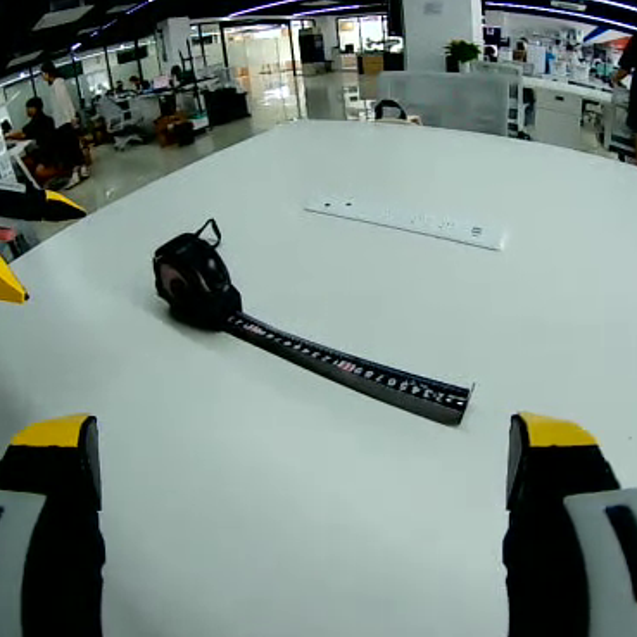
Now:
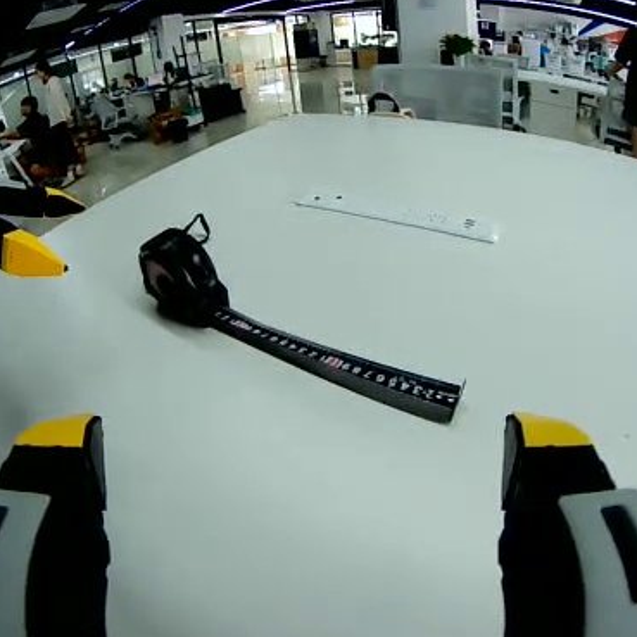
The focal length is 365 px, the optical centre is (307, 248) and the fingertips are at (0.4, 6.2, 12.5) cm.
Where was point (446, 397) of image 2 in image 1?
[456, 400]
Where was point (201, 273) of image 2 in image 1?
[215, 277]
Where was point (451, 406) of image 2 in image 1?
[460, 409]
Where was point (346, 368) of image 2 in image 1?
[358, 372]
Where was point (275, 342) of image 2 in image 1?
[288, 346]
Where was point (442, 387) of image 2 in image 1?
[452, 391]
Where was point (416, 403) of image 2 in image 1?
[426, 405]
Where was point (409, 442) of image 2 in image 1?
[417, 444]
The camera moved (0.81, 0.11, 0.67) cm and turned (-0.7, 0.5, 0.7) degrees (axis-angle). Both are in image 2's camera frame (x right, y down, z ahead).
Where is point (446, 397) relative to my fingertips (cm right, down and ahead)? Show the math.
Same point in image 1: (456, 400)
Lens distortion: too large to triangulate
Depth: about 22.9 cm
Right of the camera: about 9.8 cm
Down from the camera: about 10.5 cm
From the fingertips = (right, down, depth) - fingertips = (9.8, 10.5, 22.9) - (0.4, 6.2, 12.5) = (9.4, 4.3, 10.4) cm
Would the fingertips close on that exact spot? no
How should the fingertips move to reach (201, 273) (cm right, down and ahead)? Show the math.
Same point in image 1: (215, 277)
Lens distortion: too large to triangulate
Depth: about 32.5 cm
Right of the camera: about -9.7 cm
Down from the camera: about 2.3 cm
From the fingertips = (right, down, depth) - fingertips = (-9.7, 2.3, 32.5) - (0.4, 6.2, 12.5) = (-10.1, -3.9, 20.0) cm
Would the fingertips close on that exact spot? no
